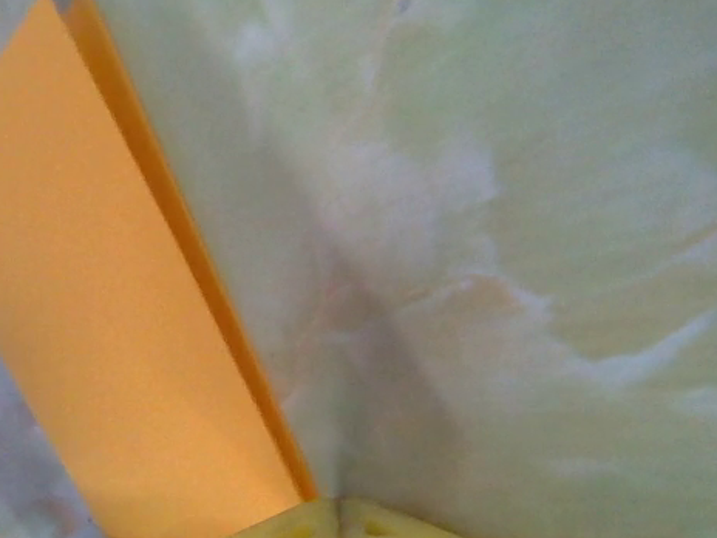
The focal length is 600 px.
In this picture, how far from the camera is pixel 229,319 (inches)?

Approximately 3.7 in

Depth estimate for pixel 374,104, please. In inches, please.

Approximately 2.5 in

distance camera pixel 88,68
In inches, please.

Approximately 3.6 in

How far off is pixel 229,319 from pixel 291,336 (inches)?

Approximately 0.5 in

